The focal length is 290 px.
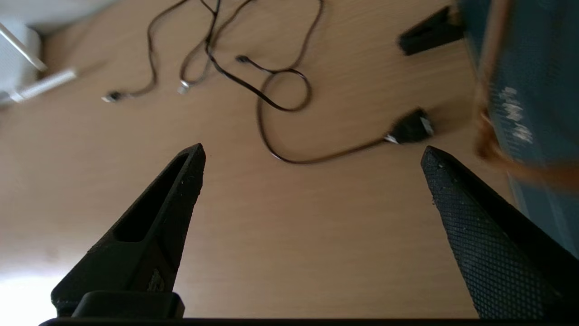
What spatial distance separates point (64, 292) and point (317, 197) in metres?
0.275

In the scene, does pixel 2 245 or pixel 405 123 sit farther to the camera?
pixel 2 245

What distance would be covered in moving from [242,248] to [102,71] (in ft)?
1.366

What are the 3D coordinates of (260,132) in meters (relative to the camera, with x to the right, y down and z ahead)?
(-0.038, -0.039, 0.367)

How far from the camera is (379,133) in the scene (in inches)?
12.19

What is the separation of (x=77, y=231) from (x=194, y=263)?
241mm

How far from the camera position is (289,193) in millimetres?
338

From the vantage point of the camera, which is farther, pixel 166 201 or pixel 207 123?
pixel 207 123

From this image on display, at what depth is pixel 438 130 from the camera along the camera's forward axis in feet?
0.939

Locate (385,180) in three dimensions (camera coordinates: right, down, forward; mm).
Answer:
(97, 18, 298)

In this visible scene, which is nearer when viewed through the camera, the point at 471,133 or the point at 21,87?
the point at 471,133

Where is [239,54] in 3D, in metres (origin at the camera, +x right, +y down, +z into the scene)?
(-0.070, -0.151, 0.401)

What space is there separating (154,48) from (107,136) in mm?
164

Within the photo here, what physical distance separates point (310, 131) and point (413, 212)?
0.141 m

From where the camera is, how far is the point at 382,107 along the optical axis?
0.313 metres

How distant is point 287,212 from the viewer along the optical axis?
1.099 ft

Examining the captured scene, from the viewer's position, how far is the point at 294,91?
35.8cm

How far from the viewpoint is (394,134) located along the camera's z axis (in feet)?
0.942

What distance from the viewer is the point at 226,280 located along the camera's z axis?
1.149 feet

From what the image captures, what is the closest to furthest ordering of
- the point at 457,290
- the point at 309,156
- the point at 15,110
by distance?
1. the point at 457,290
2. the point at 309,156
3. the point at 15,110

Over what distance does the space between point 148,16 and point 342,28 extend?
34.8cm

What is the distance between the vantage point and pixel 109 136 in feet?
1.556

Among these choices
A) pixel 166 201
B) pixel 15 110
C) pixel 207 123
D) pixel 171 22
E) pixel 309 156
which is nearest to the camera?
pixel 166 201
